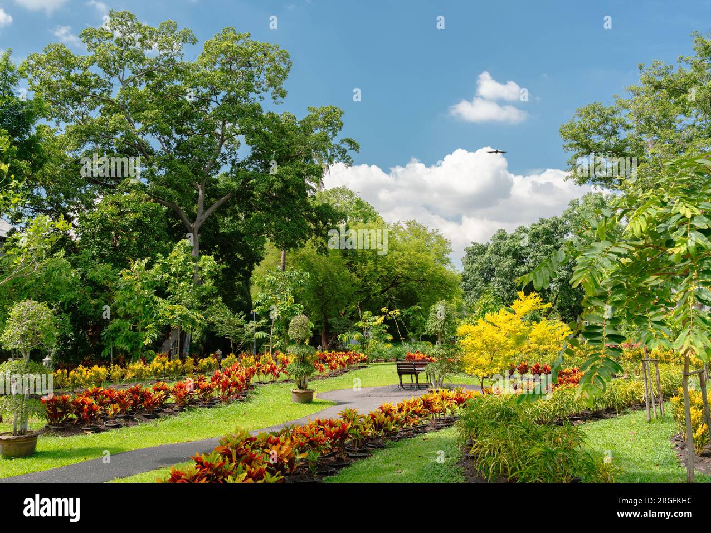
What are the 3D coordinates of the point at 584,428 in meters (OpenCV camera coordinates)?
(4.64, 3.27, 9.11)

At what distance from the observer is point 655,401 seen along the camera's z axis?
11.0m

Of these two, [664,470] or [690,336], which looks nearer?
[690,336]

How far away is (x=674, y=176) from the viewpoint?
10.2ft

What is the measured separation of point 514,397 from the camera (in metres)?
7.03

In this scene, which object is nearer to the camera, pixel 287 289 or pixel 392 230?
pixel 287 289

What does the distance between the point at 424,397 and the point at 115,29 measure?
25824 mm

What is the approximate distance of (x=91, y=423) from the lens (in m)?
9.90

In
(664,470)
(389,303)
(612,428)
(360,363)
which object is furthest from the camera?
(389,303)

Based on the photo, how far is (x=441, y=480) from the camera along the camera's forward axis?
5.68 m

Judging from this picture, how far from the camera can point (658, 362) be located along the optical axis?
14.9 m

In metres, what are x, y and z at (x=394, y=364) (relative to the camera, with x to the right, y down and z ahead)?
(1.98, 5.02, 23.05)

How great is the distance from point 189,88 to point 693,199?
26536 millimetres

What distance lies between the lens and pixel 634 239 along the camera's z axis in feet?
10.4

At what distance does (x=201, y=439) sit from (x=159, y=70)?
23378 millimetres

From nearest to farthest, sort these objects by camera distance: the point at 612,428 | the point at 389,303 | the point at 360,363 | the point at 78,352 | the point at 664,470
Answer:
the point at 664,470, the point at 612,428, the point at 78,352, the point at 360,363, the point at 389,303

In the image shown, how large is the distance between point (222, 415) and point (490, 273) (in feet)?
123

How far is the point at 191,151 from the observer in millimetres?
24437

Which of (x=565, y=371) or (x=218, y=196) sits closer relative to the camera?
(x=565, y=371)

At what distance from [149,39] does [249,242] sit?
1264 cm

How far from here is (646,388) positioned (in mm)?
9531

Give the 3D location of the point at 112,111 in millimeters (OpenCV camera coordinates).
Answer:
(-12603, -8046, 23487)

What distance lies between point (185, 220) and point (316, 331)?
13144 mm
